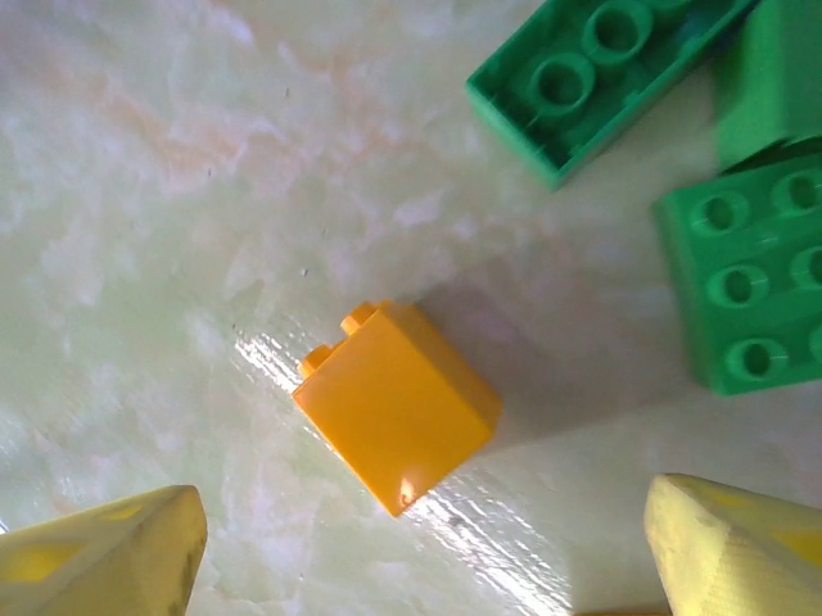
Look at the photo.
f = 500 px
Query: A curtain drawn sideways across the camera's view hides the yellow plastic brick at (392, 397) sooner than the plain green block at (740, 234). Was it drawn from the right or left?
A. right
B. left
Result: B
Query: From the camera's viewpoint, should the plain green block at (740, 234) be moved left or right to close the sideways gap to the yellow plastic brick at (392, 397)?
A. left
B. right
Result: A
